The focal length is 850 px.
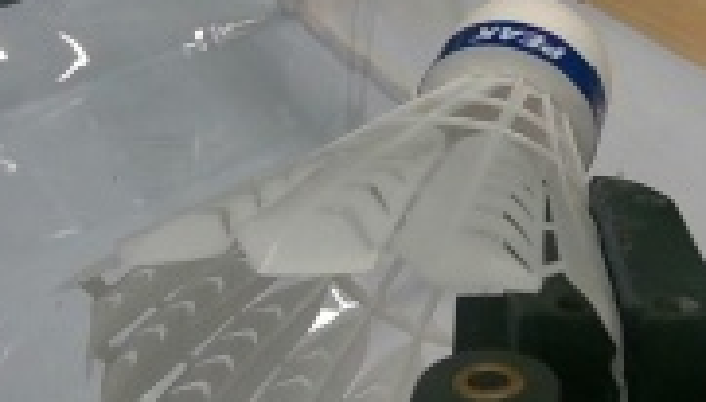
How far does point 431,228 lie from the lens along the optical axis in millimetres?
105

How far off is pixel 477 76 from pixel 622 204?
44mm

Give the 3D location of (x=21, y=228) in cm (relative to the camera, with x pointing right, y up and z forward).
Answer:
(-12.9, -1.2, 37.0)

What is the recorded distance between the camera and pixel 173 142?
1.296 feet

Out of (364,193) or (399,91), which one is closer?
(364,193)

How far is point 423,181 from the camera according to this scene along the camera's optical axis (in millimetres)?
115

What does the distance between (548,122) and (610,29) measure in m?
0.303

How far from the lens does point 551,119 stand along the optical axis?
137 millimetres

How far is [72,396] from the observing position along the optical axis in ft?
0.981

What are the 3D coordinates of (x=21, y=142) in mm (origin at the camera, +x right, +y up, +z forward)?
(-142, 24, 409)

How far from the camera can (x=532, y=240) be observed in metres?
0.099

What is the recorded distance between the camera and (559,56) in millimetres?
154

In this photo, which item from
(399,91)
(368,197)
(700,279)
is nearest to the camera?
(700,279)

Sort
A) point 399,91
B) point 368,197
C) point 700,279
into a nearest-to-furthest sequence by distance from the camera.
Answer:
point 700,279 → point 368,197 → point 399,91

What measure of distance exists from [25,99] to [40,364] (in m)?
0.161

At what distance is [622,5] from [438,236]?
0.402 meters

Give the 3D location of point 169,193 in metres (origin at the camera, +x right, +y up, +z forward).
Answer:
(-0.073, 0.002, 0.370)

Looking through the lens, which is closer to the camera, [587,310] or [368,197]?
[587,310]

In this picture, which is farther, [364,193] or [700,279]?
[364,193]

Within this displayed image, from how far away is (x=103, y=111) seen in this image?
0.419 m

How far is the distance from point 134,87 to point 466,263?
35.4 centimetres

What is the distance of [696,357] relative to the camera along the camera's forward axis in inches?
3.05

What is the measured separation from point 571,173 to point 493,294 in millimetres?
37
